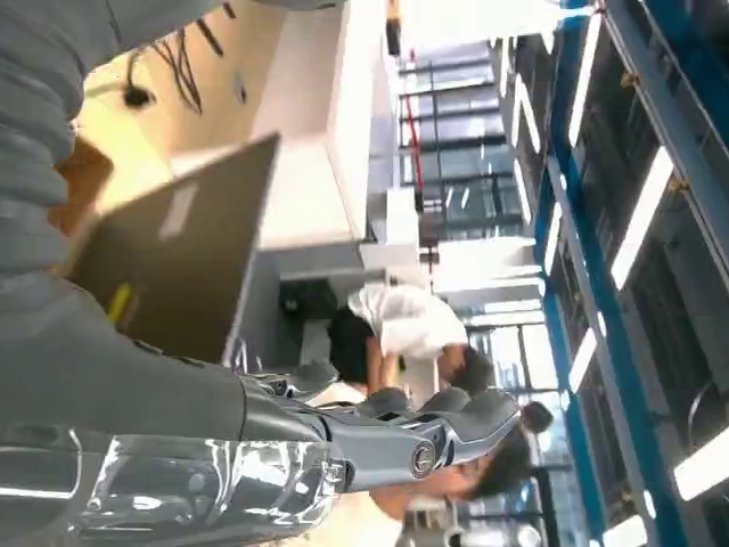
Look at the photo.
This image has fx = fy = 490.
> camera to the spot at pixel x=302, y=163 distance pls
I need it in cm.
The range from the camera to the spot at pixel x=302, y=163 is 67.3 centimetres.
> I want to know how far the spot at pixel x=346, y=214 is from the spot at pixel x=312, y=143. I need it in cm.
A string stretched from the spot at pixel x=346, y=214 to the spot at pixel x=312, y=143 would measure 12.4 centimetres.
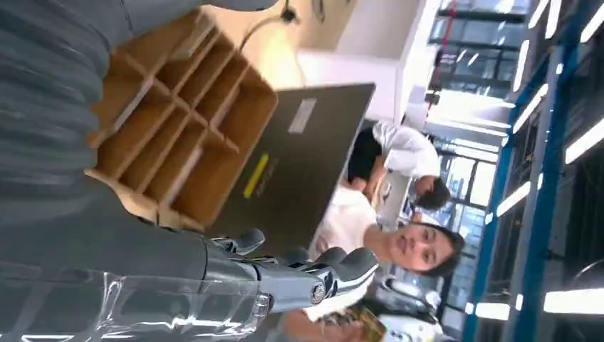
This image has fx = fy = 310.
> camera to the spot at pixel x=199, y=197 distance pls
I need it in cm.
The range from the camera to the spot at pixel x=199, y=197 is 36.0 centimetres.
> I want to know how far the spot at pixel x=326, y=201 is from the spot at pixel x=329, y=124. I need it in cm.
A string stretched from the spot at pixel x=326, y=201 to the spot at pixel x=329, y=124 would measure 12.3 centimetres.
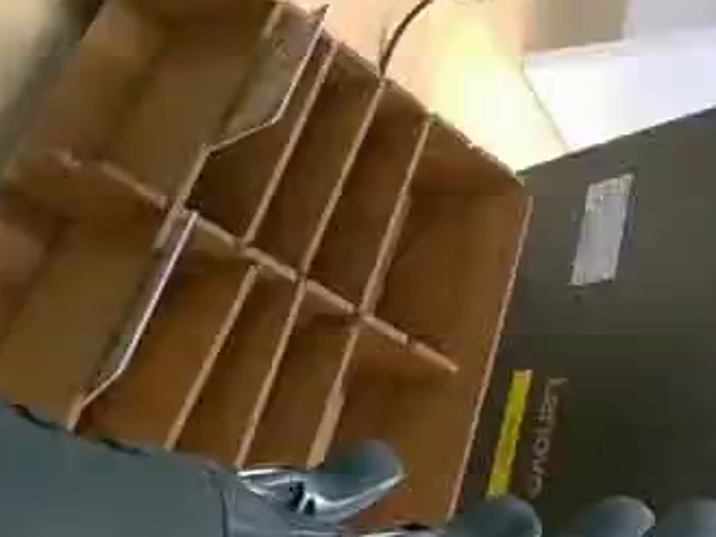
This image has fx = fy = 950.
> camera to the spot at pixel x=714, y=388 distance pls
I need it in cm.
The range from the camera to the spot at pixel x=714, y=388 is 38.0 centimetres.
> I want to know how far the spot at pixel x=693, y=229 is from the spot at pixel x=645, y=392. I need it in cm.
A string stretched from the spot at pixel x=693, y=229 to the spot at pixel x=645, y=392 would measure 8.4 centimetres.
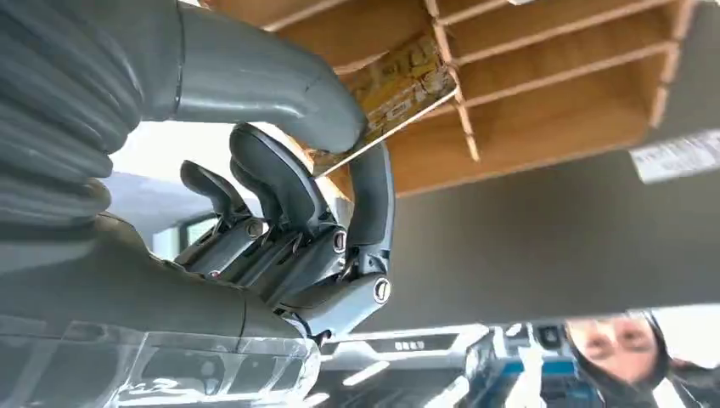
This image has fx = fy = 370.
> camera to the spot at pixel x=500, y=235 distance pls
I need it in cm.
The range from the camera to the spot at pixel x=500, y=235 is 30.1 centimetres.
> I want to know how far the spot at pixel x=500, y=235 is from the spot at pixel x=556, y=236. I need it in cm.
A string stretched from the spot at pixel x=500, y=235 to the spot at pixel x=556, y=236 would measure 4.1 centimetres.
